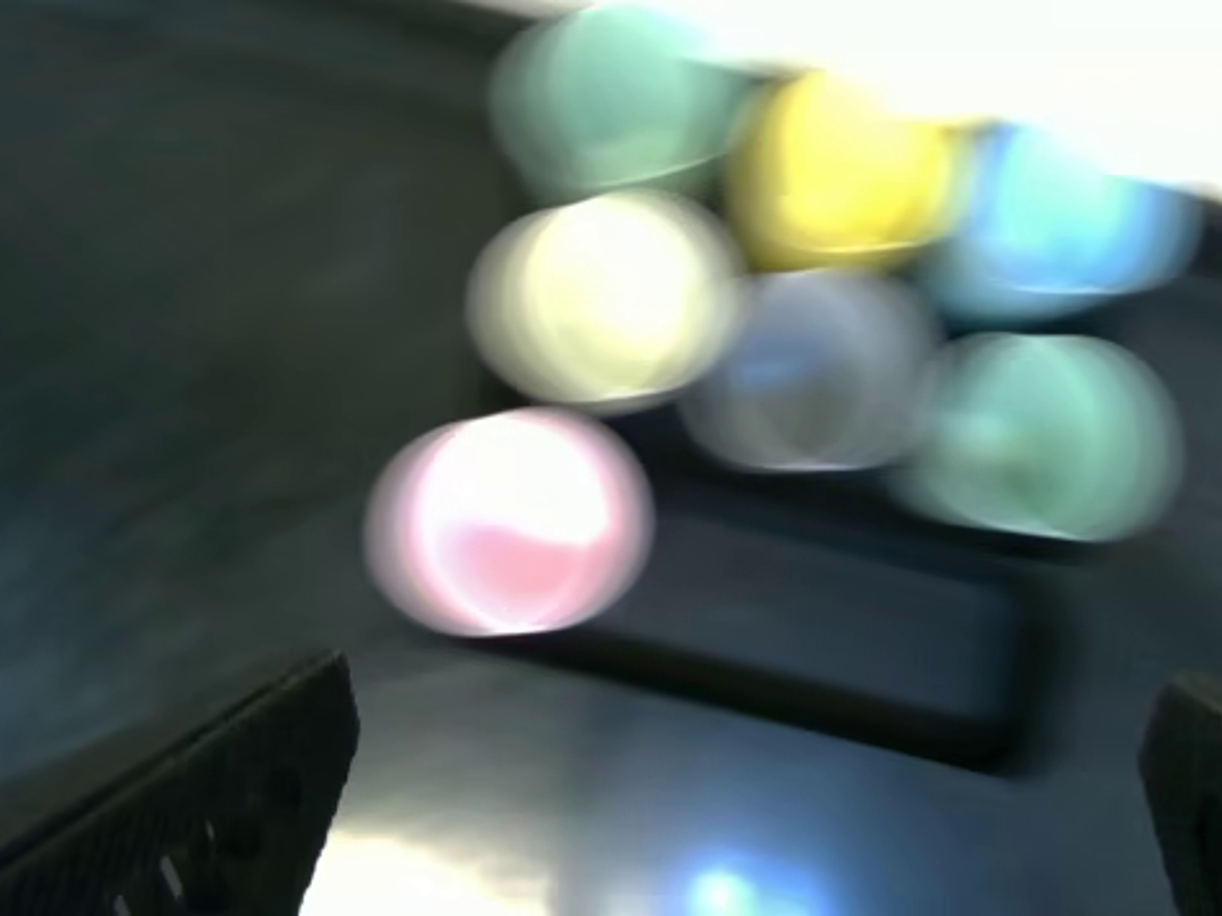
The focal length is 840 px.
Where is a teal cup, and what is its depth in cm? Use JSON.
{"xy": [608, 93], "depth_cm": 30.4}
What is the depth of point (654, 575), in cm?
36.3
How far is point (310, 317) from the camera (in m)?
0.36
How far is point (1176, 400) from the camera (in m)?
0.40
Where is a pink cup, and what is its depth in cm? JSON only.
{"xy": [508, 521], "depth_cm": 29.9}
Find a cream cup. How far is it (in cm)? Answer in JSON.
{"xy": [603, 297], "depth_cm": 29.6}
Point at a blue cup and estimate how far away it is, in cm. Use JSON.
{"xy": [1058, 209], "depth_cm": 32.2}
